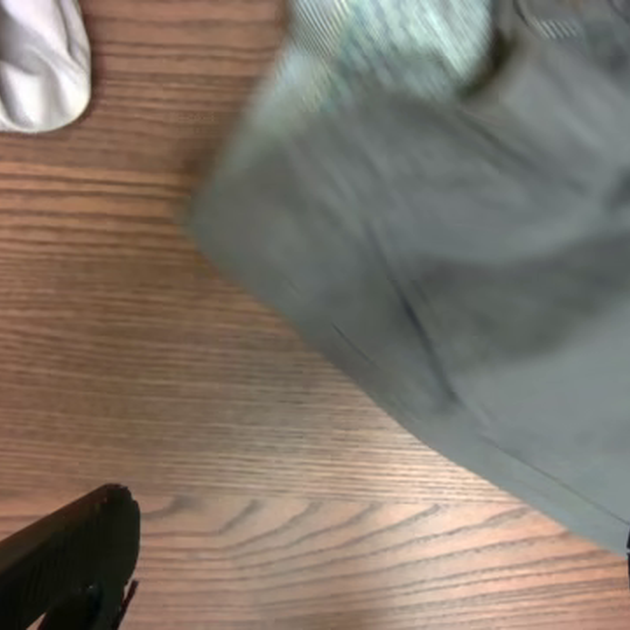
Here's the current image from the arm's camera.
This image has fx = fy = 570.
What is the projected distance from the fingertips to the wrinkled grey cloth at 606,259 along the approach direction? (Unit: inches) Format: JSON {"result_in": 7.0}
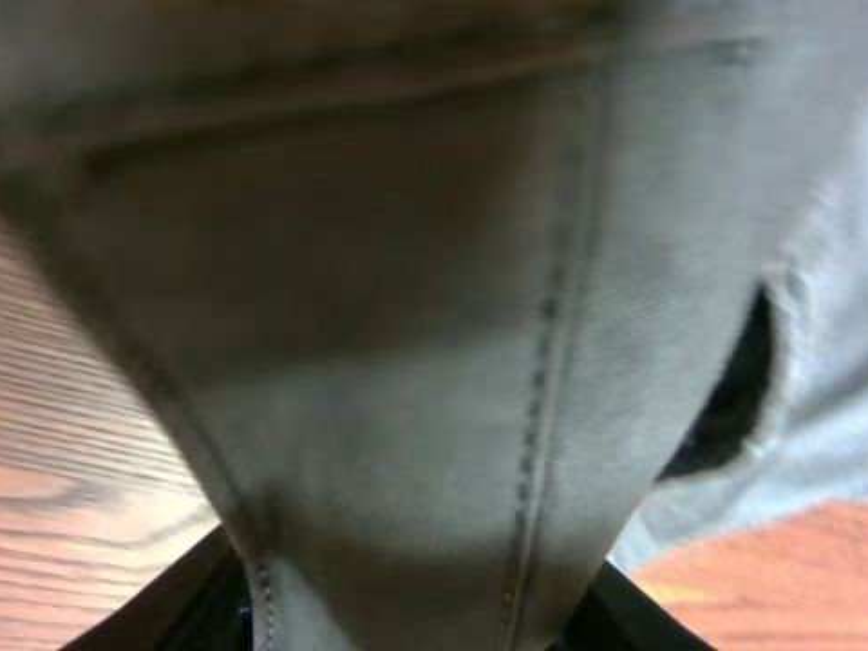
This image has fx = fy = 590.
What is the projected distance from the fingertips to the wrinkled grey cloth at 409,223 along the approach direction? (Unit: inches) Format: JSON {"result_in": 3.0}
